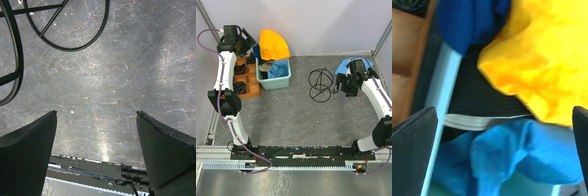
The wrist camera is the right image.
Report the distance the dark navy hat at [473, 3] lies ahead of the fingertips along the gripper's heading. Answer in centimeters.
13.4
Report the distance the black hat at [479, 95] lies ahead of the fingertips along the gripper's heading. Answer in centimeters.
8.3
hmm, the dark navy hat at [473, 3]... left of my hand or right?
left
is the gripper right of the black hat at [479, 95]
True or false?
true
